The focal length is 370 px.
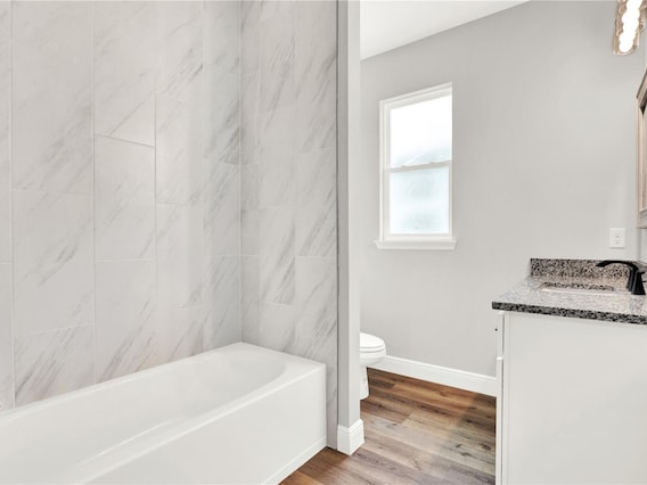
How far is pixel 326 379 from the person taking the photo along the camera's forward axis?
1.94m

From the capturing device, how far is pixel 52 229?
151 centimetres

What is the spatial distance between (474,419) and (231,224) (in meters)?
1.89

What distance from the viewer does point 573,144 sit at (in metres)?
2.29

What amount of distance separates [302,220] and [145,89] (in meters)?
1.02

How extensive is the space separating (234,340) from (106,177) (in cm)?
118

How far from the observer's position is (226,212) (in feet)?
7.30

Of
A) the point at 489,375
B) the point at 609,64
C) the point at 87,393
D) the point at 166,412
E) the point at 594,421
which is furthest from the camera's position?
the point at 489,375

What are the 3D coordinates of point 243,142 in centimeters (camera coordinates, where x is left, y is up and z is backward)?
(50, 62, -229)

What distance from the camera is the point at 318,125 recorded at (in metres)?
1.97

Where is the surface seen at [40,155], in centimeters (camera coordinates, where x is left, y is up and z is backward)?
(114, 35, -148)

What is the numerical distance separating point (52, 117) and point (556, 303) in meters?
2.06

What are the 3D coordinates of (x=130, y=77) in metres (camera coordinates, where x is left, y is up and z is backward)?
(0.93, 0.79, -1.76)

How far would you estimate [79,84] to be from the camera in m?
1.58

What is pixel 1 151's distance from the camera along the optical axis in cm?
138

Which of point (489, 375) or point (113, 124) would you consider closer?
point (113, 124)

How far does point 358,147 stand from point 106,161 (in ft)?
4.02

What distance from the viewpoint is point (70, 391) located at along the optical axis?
5.18ft

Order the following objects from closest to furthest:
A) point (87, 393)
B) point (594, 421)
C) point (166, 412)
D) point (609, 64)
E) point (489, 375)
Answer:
point (594, 421) → point (87, 393) → point (166, 412) → point (609, 64) → point (489, 375)

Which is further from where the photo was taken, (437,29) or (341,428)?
(437,29)

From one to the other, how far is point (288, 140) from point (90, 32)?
102 cm

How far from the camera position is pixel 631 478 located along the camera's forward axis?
1.09m

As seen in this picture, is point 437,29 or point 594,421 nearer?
point 594,421
